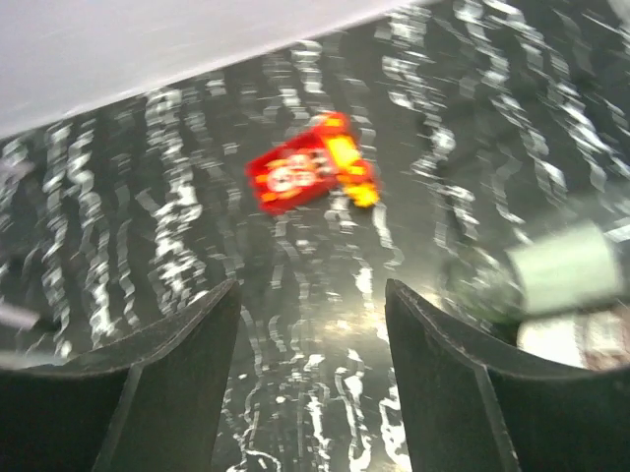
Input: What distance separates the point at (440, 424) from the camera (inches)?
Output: 3.4 inches
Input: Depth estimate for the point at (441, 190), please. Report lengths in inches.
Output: 17.4 inches
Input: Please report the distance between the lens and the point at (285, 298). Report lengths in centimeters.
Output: 43.7 centimeters
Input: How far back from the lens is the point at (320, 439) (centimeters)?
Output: 39.2 centimeters
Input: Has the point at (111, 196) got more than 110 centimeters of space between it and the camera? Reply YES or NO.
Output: NO
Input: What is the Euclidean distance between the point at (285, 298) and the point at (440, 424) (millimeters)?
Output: 356 millimeters
